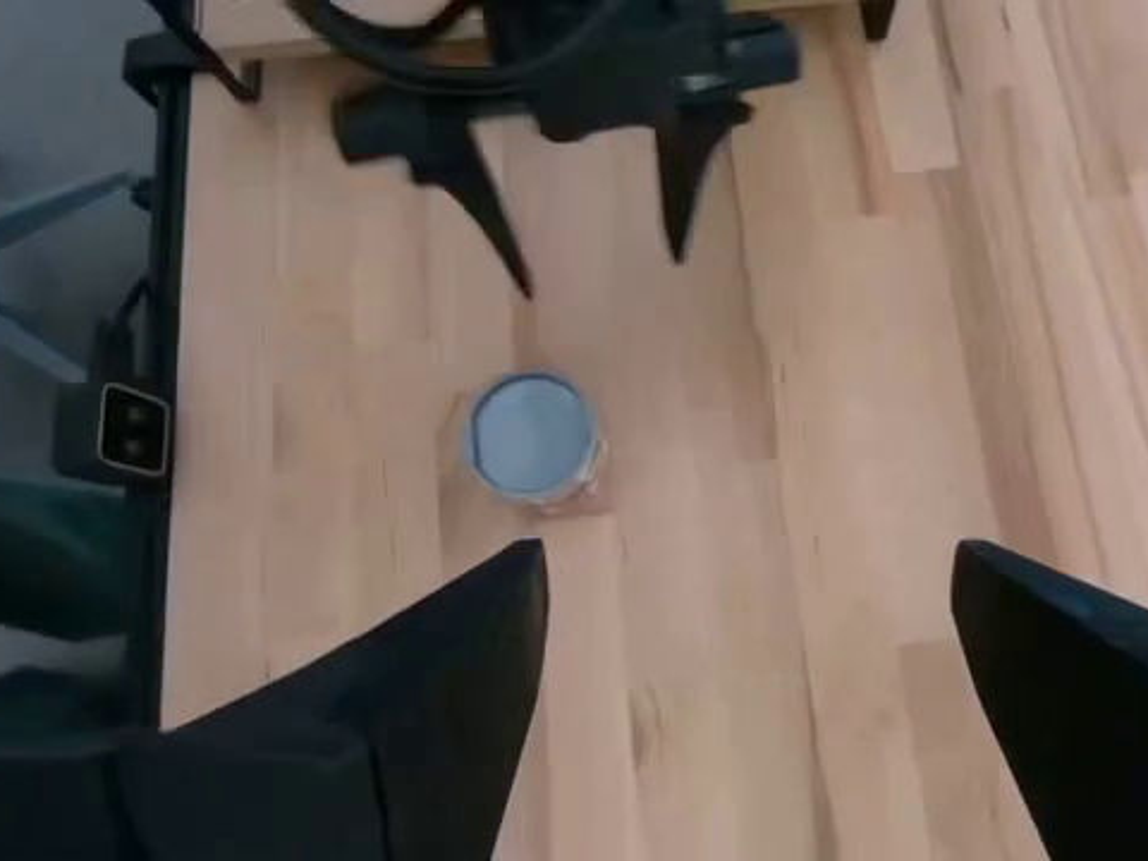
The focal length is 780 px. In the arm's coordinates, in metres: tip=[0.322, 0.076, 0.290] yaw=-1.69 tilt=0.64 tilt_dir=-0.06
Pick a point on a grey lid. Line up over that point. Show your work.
Grey lid: pixel (532, 438)
Going straight down, the gripper lands at: (731, 634)
Gap right in the image ≈ -0.094 m
Gap up in the image ≈ 0.088 m
Image right, in the arm's axes = (cos(yaw), sin(yaw)) = (cos(-1.69), sin(-1.69)) = (-0.119, -0.993)
Image up, in the arm's axes = (-sin(yaw), cos(yaw)) = (0.993, -0.119)
Move = gap right × image right + gap up × image up = -0.094 × (-0.119, -0.993) + 0.088 × (0.993, -0.119) = (0.099, 0.083) m
New position = tip + move = (0.322, 0.076) + (0.099, 0.083) = (0.421, 0.159) m
Distance to move = √(0.099² + 0.083²) = 0.129 m
Lined up before moving (within 0.02 m)? 0.129 ≥ 0.02, so no
